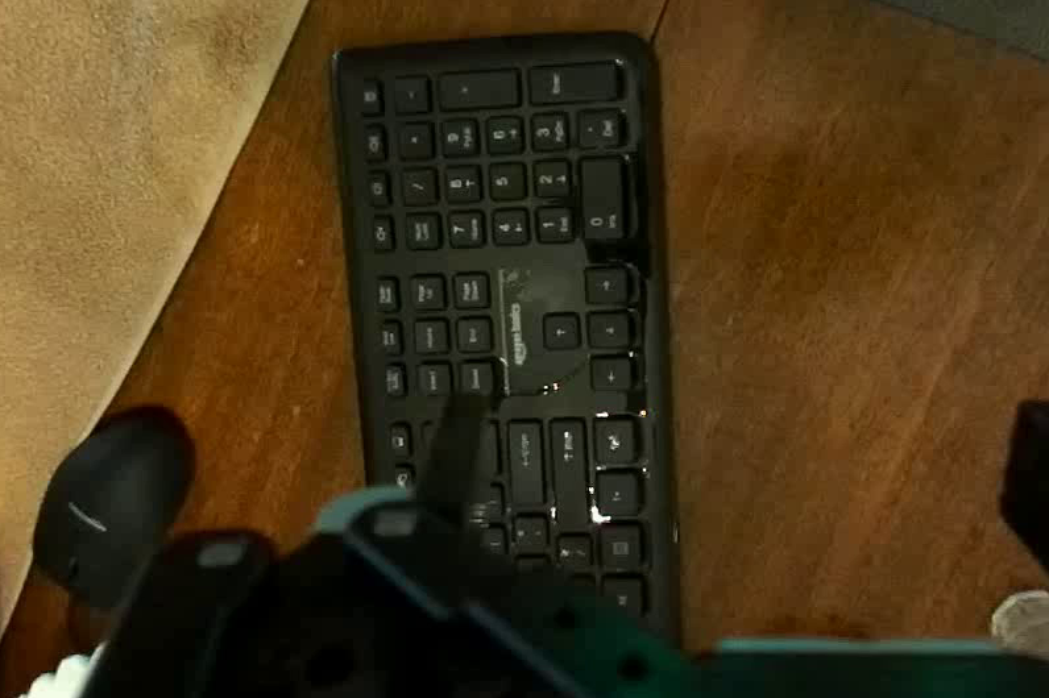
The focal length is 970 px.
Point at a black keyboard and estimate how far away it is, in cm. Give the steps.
Location: (497, 129)
Endpoints: (356, 351), (666, 334)
Apparent size = √((666 - 356)² + (351 - 334)²) = 310 px
True size ≈ 13.6 cm
Depth = focal length × true size / apparent size = 970 × 13.6 / 310 = 42.6 cm
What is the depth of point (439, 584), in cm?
10.2
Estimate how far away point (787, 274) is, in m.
0.401
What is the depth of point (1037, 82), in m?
0.371
